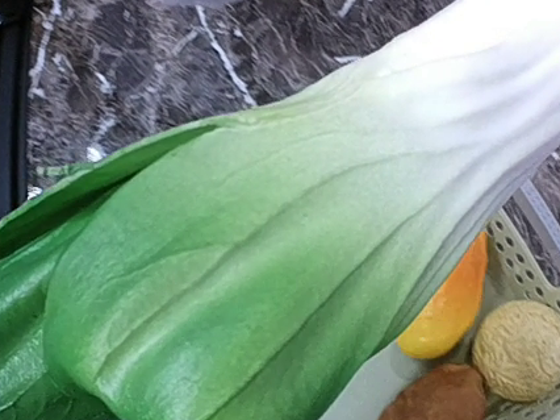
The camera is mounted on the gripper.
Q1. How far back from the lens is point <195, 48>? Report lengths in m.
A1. 0.399 m

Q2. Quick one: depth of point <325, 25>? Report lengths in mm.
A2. 406 mm

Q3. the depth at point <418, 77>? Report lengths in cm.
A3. 9.0 cm

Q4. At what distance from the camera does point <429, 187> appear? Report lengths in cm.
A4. 8.9 cm

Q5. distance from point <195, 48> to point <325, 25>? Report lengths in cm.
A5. 12.6 cm

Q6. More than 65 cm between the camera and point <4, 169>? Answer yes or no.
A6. no

